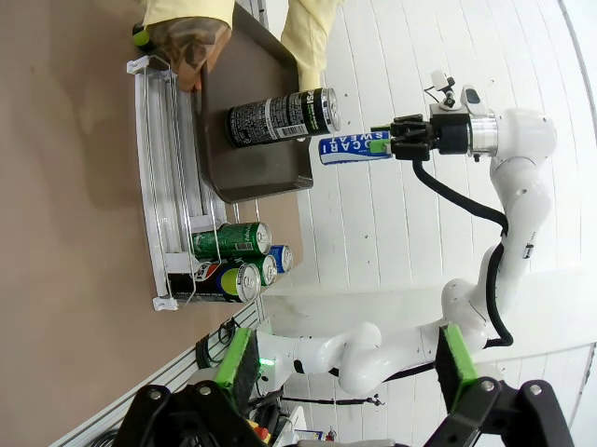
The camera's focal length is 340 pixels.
Operator: Would a small pan to the left move the rack at (181,207) closer to the edge of the picture?
Robot: no
Operator: Hit the rack at (181,207) from its right side, as seen in the image: would it move toward the picture's middle?
Robot: no
Operator: If the camera focused exactly on the blue Pocari can at (349,148), would the black can at (303,106) be blurred because it lies behind the focus or in front of the focus?
Robot: in front of the focus
Operator: If the camera were focused on the black can at (303,106), would switching to the blue Pocari can at (349,148) mean focusing farther away?
Robot: yes
